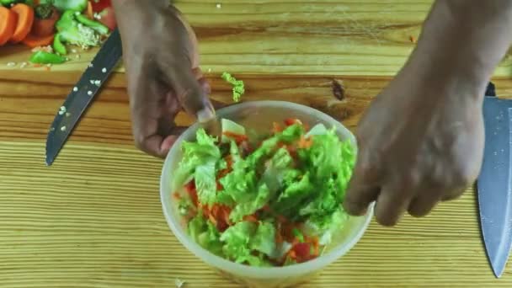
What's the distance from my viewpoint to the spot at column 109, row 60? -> 115.8 cm
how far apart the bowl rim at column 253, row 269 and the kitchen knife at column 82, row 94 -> 31.9 cm
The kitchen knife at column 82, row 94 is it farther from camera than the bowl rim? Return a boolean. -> True
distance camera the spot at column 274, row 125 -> 105.0 cm
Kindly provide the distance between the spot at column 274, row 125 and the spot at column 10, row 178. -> 28.1 cm
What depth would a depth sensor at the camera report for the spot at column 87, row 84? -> 114.0 cm
